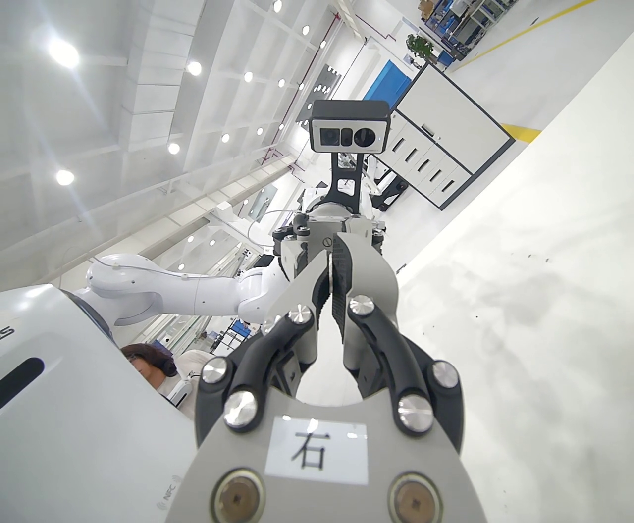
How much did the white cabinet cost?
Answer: Can't tell from the photo.
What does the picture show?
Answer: A robot gripper in the foreground faces another robot arm with a camera mounted on it, in a bright white indoor space with cabinets and ceiling lights.
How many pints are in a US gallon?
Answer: 8 pints
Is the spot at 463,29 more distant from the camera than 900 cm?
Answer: No.
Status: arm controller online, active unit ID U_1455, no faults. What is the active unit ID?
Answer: U_1455
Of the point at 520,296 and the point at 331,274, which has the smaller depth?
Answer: The point at 331,274.
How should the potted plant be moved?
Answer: Hold it by the pot, keeping it upright.
